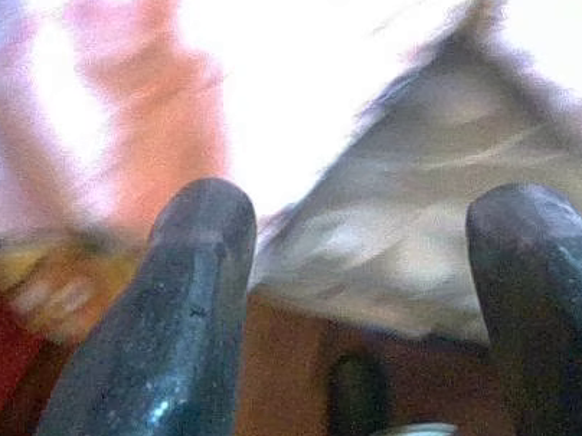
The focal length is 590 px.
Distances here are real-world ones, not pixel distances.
The straight-line distance between pixel (x=162, y=38) and pixel (x=556, y=81) is 15 centimetres.
The camera is separated from pixel (x=162, y=38) by 22 centimetres.
The estimated depth of pixel (x=104, y=108) from the camera is 24 centimetres.
